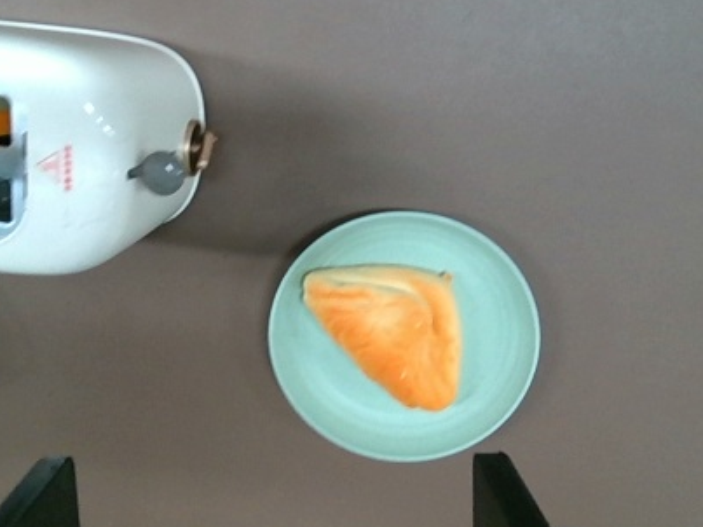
Input: How wide must the gripper open to fit around the pastry, in mm? A rough figure will do. Spell it out.
Output: ninety-five millimetres
Input: Tell which is farther away: the pastry or the toaster.
Output: the pastry
Input: What's the depth to the green plate, in mm? A rough figure will do. Spell it out.
Output: four hundred ninety-one millimetres
